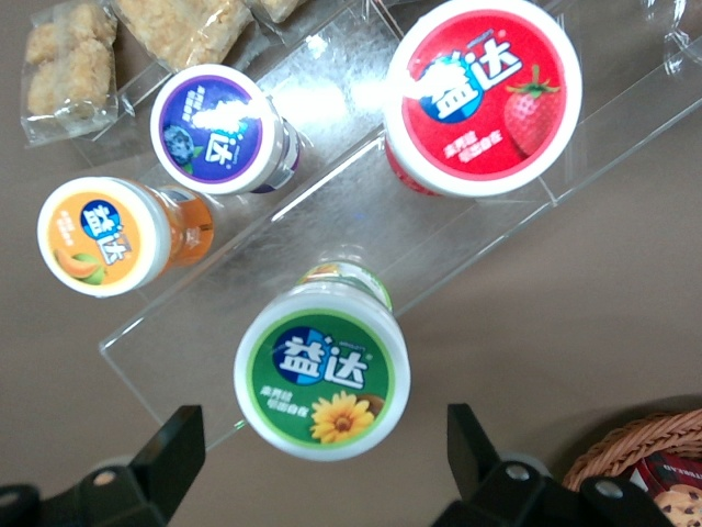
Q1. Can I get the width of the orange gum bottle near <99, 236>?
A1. about 50 millimetres

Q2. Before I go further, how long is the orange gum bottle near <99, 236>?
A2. about 91 millimetres

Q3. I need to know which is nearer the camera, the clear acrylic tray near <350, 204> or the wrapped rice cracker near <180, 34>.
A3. the clear acrylic tray

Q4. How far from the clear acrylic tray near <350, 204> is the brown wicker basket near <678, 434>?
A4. about 302 millimetres

